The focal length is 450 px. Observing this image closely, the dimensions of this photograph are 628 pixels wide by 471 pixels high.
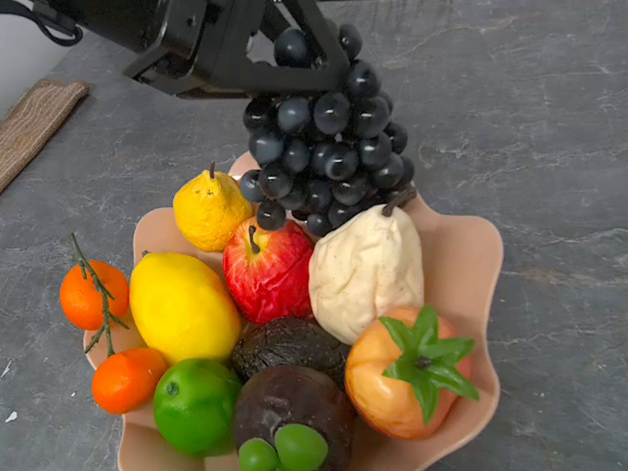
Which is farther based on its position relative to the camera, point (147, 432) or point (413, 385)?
point (147, 432)

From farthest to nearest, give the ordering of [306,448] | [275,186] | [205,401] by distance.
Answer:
[275,186], [205,401], [306,448]

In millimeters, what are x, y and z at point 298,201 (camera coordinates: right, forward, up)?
(-11, 258, 16)

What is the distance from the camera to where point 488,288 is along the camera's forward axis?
0.263m

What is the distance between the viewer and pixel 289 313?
0.287m

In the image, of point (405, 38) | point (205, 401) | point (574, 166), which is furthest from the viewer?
point (405, 38)

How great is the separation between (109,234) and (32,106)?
30.5cm

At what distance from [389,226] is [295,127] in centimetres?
6.8

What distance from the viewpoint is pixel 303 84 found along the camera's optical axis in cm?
23.5

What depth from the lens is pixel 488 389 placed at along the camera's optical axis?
225 mm

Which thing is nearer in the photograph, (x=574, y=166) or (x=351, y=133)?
(x=351, y=133)

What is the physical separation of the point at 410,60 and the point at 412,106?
0.068m

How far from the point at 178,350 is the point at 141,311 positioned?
0.107 ft

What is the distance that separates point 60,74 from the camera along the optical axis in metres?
0.661

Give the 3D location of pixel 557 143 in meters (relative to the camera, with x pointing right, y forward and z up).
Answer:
(0.181, 0.406, 0.063)

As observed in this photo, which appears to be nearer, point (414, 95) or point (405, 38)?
point (414, 95)

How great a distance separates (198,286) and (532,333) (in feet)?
0.687

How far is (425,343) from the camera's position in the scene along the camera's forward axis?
20.6 centimetres

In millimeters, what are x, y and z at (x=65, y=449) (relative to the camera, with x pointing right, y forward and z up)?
(-183, 293, -148)

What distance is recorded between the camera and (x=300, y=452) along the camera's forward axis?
0.185m

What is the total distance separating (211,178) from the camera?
31.5 centimetres

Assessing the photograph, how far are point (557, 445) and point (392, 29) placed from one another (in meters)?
0.427

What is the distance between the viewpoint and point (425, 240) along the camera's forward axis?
1.006 feet
